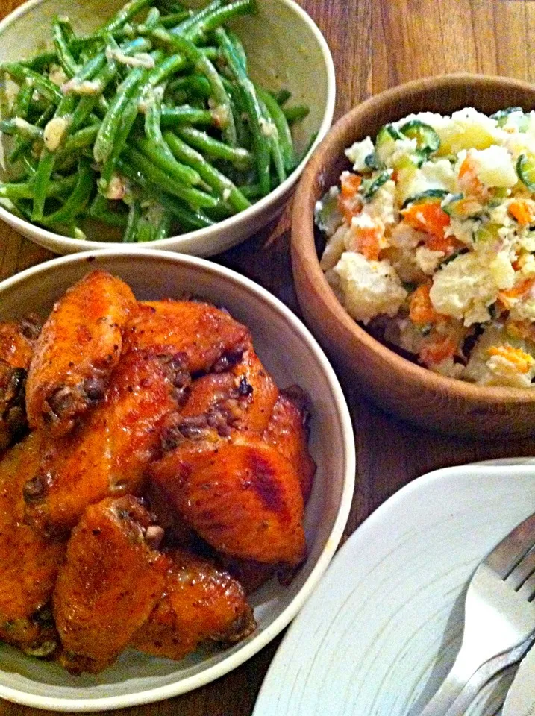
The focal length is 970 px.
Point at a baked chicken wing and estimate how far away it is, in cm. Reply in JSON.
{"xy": [104, 444], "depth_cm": 40.6}
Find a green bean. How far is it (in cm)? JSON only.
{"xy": [250, 108], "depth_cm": 53.3}
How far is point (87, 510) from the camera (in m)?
0.393
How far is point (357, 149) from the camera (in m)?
0.485
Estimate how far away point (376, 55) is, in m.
0.593
